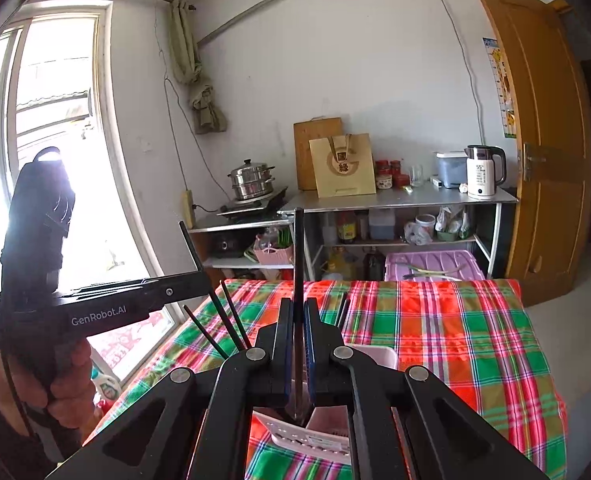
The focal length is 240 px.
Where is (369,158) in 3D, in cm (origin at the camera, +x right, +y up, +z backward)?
(37.6, 41.3, -114.7)

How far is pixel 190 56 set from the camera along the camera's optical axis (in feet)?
3.793

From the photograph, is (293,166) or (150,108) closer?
(150,108)

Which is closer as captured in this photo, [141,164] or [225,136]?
[141,164]

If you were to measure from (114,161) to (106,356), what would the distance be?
1.441 m

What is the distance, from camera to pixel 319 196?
1306 mm

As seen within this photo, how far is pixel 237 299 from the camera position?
600 mm

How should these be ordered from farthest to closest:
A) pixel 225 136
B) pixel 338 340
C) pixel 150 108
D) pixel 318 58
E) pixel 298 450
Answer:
pixel 225 136 → pixel 318 58 → pixel 150 108 → pixel 298 450 → pixel 338 340

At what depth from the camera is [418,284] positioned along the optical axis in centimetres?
50.8

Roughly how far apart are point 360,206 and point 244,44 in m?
1.398

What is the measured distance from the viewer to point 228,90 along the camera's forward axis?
1.448 m

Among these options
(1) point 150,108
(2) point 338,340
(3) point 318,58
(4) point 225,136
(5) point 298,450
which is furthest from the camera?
(4) point 225,136

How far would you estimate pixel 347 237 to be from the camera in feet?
4.886

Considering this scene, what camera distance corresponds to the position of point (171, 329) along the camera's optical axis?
55.67 inches

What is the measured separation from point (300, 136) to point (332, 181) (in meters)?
0.425

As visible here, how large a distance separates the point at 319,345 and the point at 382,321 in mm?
400

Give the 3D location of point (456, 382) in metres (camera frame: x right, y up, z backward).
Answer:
(0.245, -0.214, -0.259)

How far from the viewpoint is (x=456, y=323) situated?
1.202ft

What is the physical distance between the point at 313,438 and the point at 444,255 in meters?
1.334

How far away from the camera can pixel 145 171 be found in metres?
1.137

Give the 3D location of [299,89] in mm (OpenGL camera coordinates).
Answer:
(23, 961, -1332)

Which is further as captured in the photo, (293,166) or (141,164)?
(293,166)

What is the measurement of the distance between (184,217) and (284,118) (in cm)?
90.3
